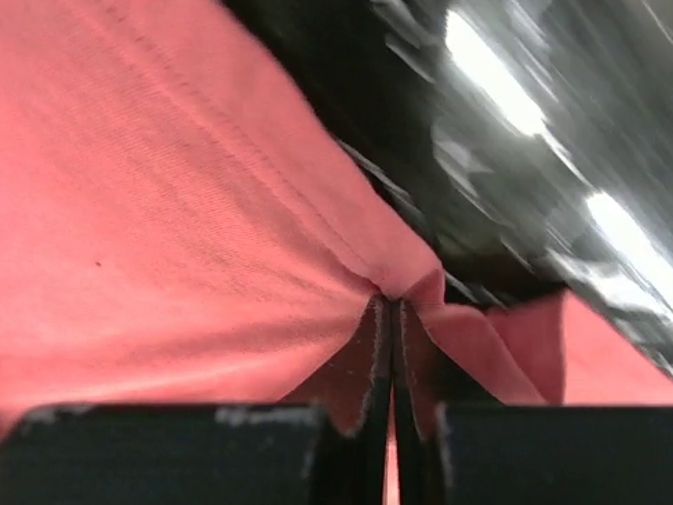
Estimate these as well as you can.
How much lateral travel brings the tool tip in line with the cloth located at (x=166, y=236)? In cm, please. Format: JSON Use signs: + is right.

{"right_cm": -5}

What's the depth of the cloth located at (x=166, y=236) in this frame? In cm, please. Format: JSON

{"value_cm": 13}

